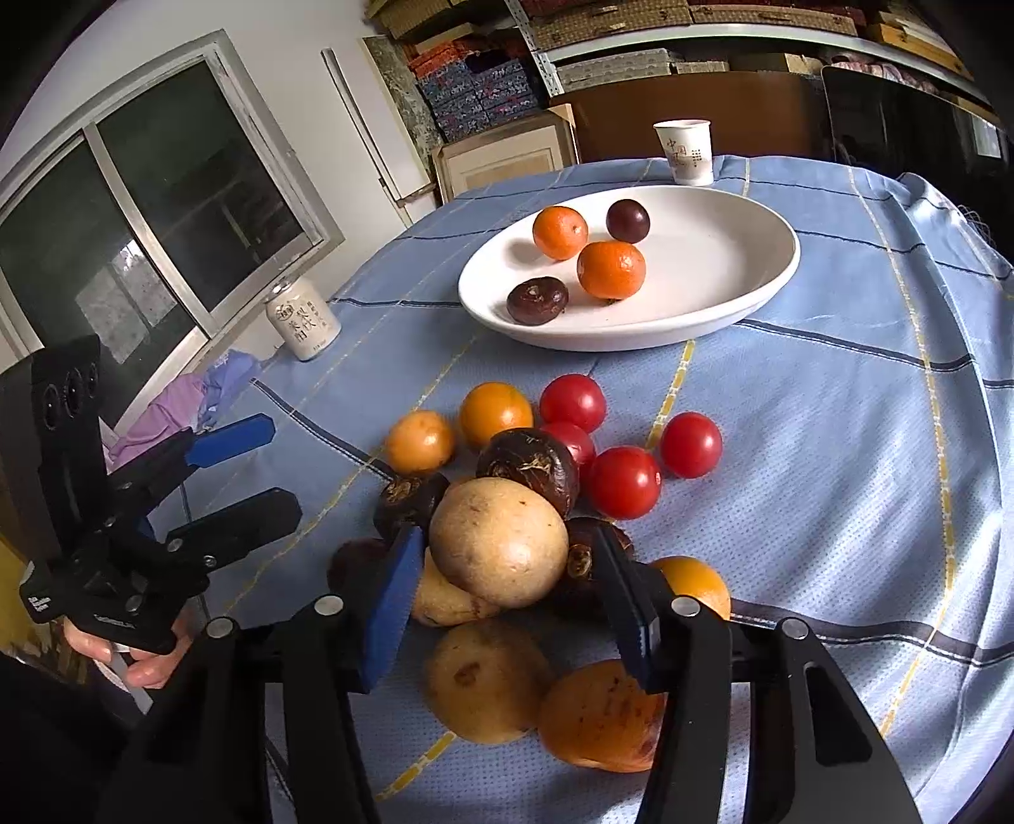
the tan round fruit @ [498, 539] measured width = 1.7 inches
